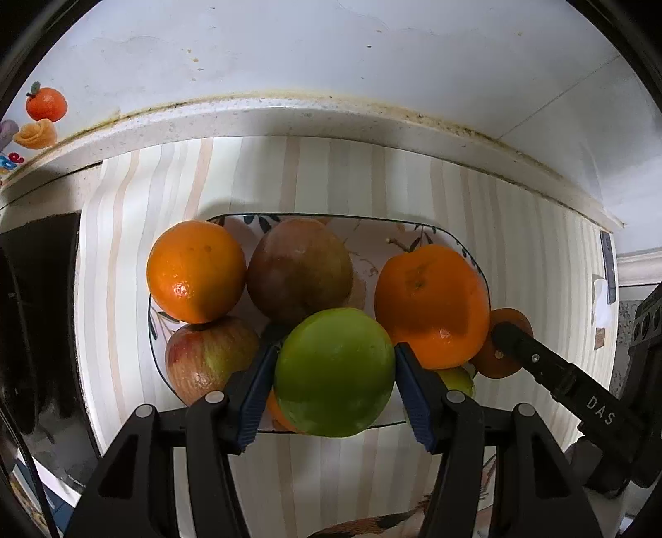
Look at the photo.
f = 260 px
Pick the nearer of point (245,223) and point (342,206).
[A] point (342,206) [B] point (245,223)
[B]
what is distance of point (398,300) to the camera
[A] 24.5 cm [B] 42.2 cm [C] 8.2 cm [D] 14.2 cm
[D]
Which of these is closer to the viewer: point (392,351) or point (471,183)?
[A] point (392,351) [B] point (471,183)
[A]
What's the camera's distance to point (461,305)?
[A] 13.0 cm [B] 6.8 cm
[A]
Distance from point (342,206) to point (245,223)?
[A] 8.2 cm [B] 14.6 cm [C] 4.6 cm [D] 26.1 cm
[A]
